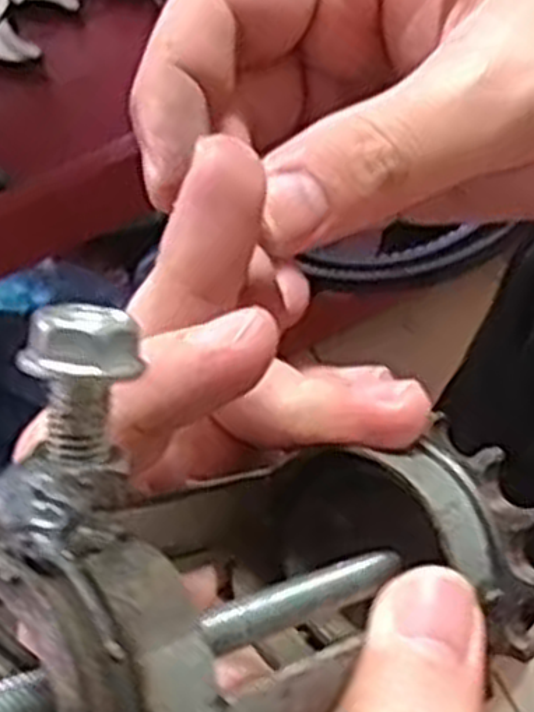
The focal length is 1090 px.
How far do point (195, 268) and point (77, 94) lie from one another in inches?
20.96

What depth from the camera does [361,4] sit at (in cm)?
21.7

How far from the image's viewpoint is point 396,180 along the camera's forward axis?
20.2 centimetres

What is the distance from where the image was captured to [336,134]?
20.2 cm

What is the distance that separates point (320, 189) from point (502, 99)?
0.121 feet

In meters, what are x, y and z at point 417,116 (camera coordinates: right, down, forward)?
(0.027, -0.043, 0.202)

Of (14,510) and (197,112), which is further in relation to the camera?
(197,112)

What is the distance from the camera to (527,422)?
0.482 metres

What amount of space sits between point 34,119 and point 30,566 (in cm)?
59.7

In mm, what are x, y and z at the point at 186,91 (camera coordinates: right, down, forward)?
(-15, -48, 202)

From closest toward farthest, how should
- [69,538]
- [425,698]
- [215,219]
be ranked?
[69,538] < [425,698] < [215,219]

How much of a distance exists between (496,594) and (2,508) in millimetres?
98

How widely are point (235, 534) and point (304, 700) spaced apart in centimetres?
6.6

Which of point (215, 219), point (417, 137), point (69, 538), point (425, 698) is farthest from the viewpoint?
point (417, 137)

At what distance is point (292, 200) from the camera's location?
0.656 ft

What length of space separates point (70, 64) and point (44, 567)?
60.1cm

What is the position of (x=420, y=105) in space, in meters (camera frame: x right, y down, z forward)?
(0.028, -0.045, 0.203)

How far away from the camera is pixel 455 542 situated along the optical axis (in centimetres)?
18.2

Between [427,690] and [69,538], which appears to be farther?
[427,690]

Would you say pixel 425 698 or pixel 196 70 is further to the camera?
pixel 196 70

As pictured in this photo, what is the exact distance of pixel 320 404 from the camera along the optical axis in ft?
0.634

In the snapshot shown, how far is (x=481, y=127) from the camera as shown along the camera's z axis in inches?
8.04

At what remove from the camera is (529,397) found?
0.478 meters
